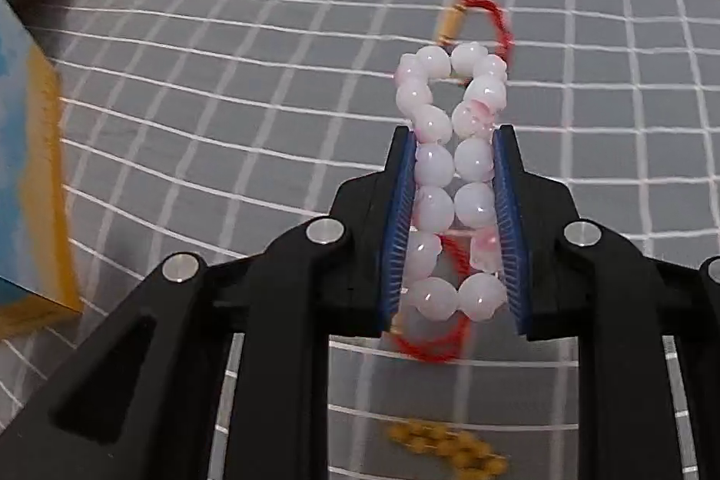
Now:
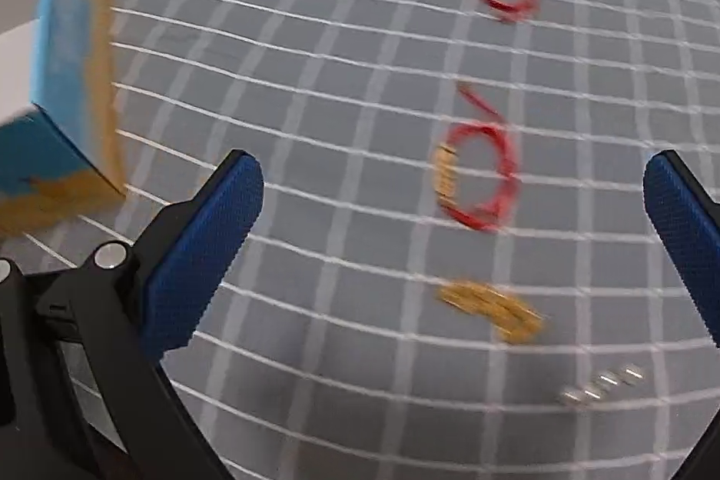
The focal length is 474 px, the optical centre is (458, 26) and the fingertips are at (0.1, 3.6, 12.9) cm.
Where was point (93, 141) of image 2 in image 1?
[34, 263]
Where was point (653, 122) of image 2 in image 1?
[656, 205]
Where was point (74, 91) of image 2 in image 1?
[5, 218]
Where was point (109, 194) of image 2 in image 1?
[62, 311]
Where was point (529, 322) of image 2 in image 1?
[488, 463]
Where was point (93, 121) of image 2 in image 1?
[33, 242]
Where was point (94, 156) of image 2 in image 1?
[35, 281]
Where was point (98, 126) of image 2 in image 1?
[41, 244]
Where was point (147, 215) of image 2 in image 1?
[92, 328]
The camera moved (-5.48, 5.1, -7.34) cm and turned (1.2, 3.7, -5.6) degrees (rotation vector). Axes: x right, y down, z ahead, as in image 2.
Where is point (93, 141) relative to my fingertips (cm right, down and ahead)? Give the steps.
In image 1: (34, 263)
Lens distortion: too large to triangulate
Estimated depth: about 22.3 cm
Right of the camera: about -22.6 cm
Down from the camera: about 7.1 cm
Offset = (right, down, depth) - fingertips = (-22.6, 7.1, 22.3) - (0.1, 3.6, 12.9) = (-22.7, 3.5, 9.4) cm
Would the fingertips close on that exact spot? no
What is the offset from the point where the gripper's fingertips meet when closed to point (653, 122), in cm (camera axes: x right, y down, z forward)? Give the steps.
In image 1: (656, 205)
Lens distortion: too large to triangulate
Estimated depth: about 33.1 cm
Right of the camera: about 14.7 cm
Down from the camera: about 7.3 cm
Offset = (right, down, depth) - fingertips = (14.7, 7.3, 33.1) - (0.1, 3.6, 12.9) = (14.6, 3.7, 20.2) cm
Would the fingertips close on that exact spot? no
